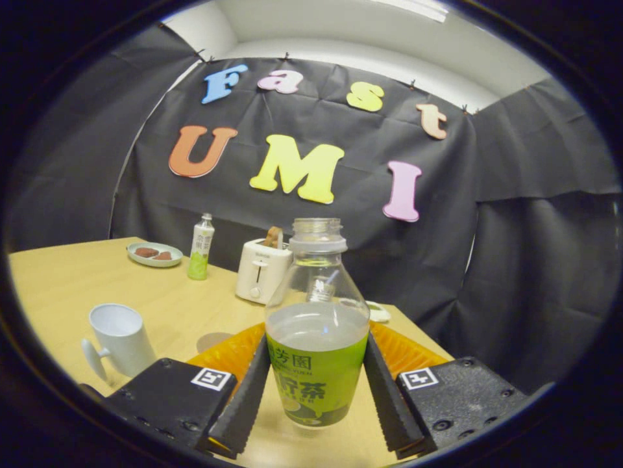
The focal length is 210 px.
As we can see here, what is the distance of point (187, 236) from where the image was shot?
30.00 inches

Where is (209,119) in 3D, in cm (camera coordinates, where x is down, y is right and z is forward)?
(-65.1, -51.2, 78.9)

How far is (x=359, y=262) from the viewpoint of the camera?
783mm

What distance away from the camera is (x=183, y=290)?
0.46 meters

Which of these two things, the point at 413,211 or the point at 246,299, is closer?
the point at 246,299

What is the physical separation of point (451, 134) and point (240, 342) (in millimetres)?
1254

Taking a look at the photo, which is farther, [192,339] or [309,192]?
[309,192]

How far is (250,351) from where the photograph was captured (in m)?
0.10

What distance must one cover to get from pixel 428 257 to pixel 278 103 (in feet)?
3.49

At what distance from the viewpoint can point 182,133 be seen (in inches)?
30.44

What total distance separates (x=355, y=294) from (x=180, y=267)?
70.1 cm

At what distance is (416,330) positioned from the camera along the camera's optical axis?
480 mm

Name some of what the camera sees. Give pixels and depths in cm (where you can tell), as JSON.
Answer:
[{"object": "table", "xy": [60, 285]}, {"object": "pale plate", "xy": [156, 254], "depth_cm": 59.3}, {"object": "white cup", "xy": [119, 340]}, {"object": "bottle", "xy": [317, 325], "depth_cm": 9.4}, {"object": "white toaster", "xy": [261, 273], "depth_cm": 50.5}]

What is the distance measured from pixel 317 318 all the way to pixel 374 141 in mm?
936

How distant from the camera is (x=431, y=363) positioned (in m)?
0.07

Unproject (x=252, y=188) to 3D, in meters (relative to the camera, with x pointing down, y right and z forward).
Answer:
(-0.204, -0.232, 0.787)

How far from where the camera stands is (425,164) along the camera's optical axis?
0.80 metres

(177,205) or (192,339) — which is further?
(177,205)
